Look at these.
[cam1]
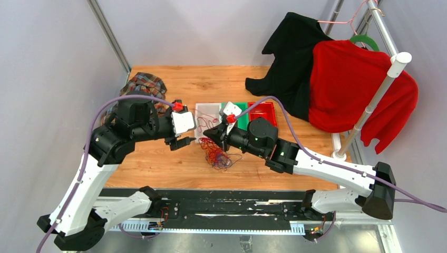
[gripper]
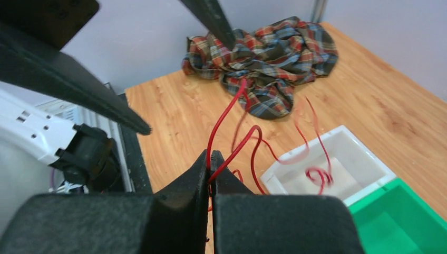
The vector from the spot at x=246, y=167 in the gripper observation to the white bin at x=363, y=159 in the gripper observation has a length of 21.3 cm.
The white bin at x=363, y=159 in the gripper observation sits 39.9 cm from the camera.
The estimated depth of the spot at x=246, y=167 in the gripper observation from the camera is 47.2 cm.
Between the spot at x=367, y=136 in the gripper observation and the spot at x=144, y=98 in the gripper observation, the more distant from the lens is the spot at x=144, y=98 in the gripper observation.
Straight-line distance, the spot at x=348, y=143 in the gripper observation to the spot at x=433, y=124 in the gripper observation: 25.9 cm.
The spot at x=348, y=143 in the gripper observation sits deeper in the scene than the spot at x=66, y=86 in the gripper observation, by 31.4 cm.
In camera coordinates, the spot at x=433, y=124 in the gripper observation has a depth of 50.4 cm.
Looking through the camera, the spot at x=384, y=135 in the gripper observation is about 49.6 cm away.
